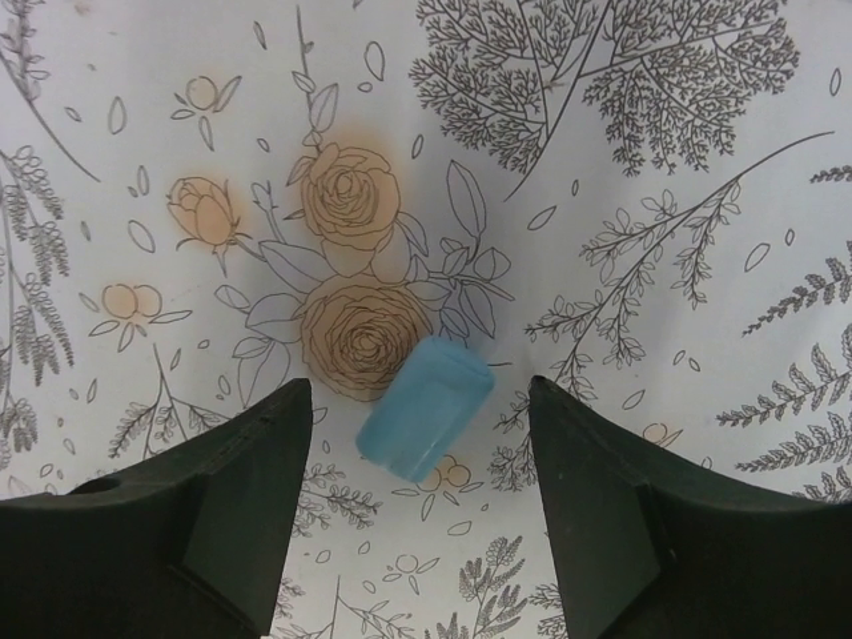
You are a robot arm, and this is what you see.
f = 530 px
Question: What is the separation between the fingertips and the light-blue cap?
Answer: 1.0 cm

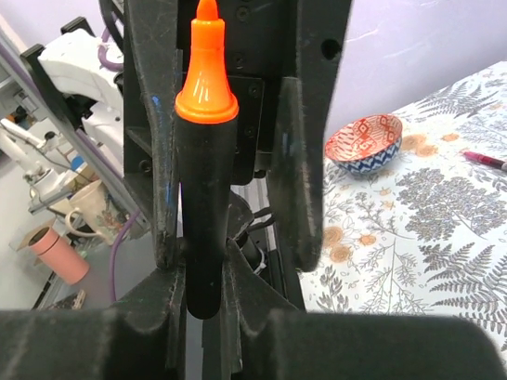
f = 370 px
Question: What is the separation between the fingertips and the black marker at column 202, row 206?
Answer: 5.1 cm

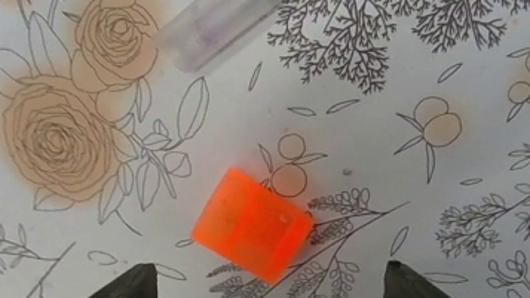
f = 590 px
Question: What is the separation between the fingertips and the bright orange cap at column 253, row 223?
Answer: 2.9 cm

